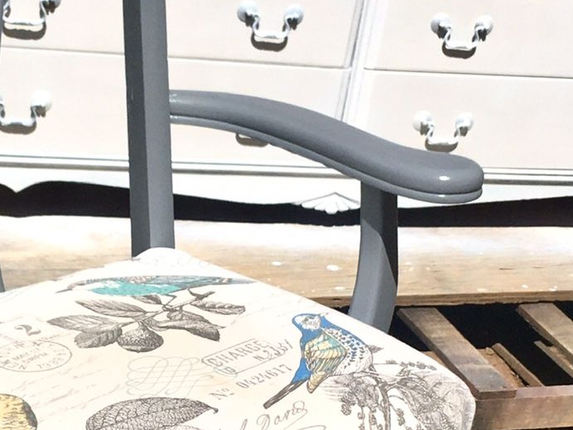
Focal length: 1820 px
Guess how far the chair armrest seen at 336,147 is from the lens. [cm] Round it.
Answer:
I'd say 162 cm.
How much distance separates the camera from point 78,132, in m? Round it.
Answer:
It's 2.60 m away.
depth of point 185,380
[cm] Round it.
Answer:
That's 146 cm.
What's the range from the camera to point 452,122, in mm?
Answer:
About 2735 mm.
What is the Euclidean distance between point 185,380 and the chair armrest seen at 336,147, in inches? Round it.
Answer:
It's about 12 in.
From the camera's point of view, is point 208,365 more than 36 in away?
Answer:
Yep.
